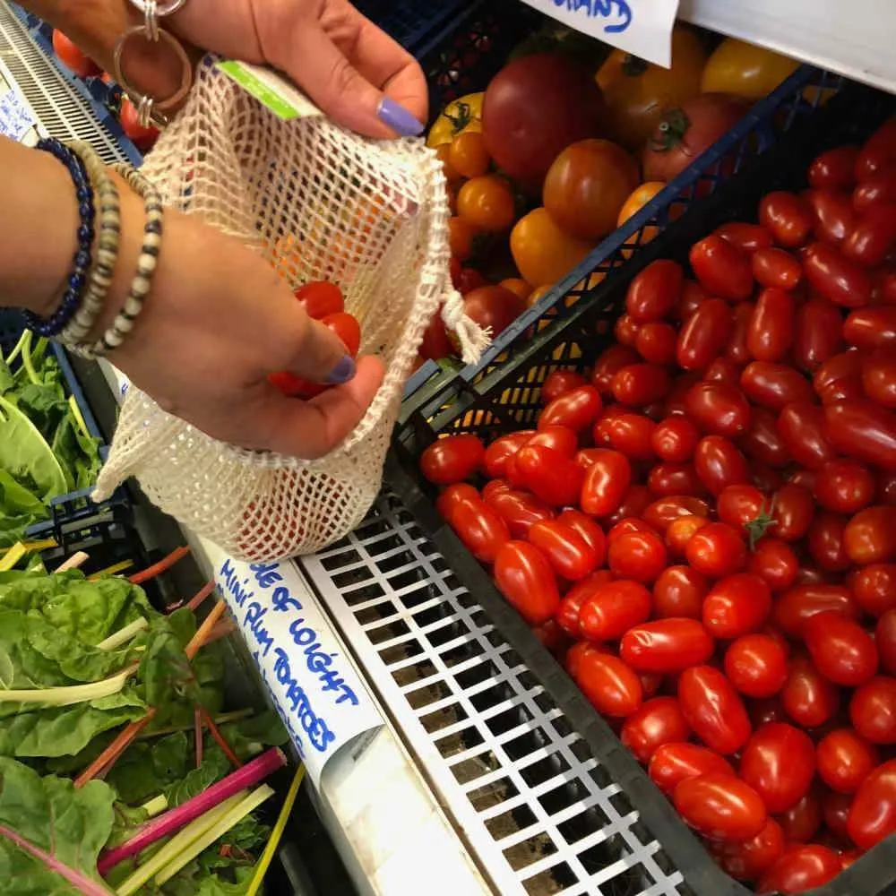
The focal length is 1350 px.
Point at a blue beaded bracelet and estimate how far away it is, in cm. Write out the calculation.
Location: (82, 244)
Edge pixels: (57, 335), (77, 156)
Apparent size = sqrt((77 - 57)^2 + (335 - 156)^2) = 180 px
True size: about 6.3 cm
Distance from the camera = focal length * true size / apparent size = 1350 * 6.3 / 180 = 47.2 cm
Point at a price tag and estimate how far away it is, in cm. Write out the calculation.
Location: (296, 657)
Edge pixels: (206, 542), (344, 745)
Apparent size = sqrt((344 - 206)^2 + (745 - 542)^2) = 245 px
True size: about 11.4 cm
Distance from the camera = focal length * true size / apparent size = 1350 * 11.4 / 245 = 62.8 cm
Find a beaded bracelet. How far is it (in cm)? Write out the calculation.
Location: (101, 250)
Edge pixels: (76, 347), (98, 155)
Apparent size = sqrt((98 - 76)^2 + (347 - 155)^2) = 193 px
True size: about 6.8 cm
Distance from the camera = focal length * true size / apparent size = 1350 * 6.8 / 193 = 47.6 cm
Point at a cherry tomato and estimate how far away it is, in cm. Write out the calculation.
Location: (779, 765)
Edge pixels: (776, 722), (781, 811)
Apparent size = sqrt((781 - 776)^2 + (811 - 722)^2) = 89 px
True size: about 3.7 cm
Distance from the camera = focal length * true size / apparent size = 1350 * 3.7 / 89 = 56.1 cm
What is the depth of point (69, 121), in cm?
98.2
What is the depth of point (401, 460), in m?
0.694
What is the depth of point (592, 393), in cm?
70.2
